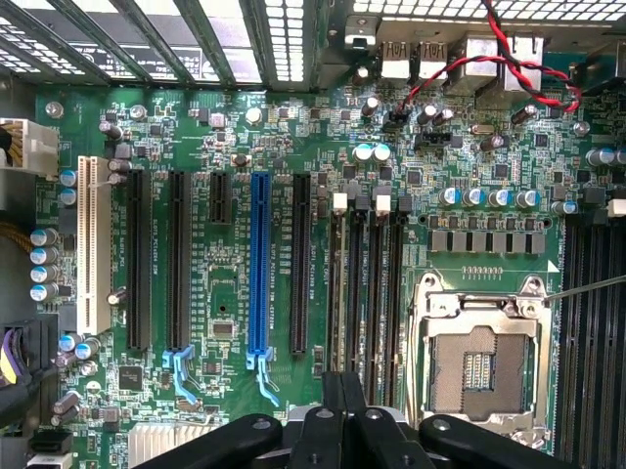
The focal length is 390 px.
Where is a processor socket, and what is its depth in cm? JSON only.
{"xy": [479, 347], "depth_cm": 20.4}
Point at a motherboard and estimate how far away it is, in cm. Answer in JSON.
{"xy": [257, 243], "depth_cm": 19.3}
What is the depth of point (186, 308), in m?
0.199
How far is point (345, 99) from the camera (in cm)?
20.0
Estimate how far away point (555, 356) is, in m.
0.207
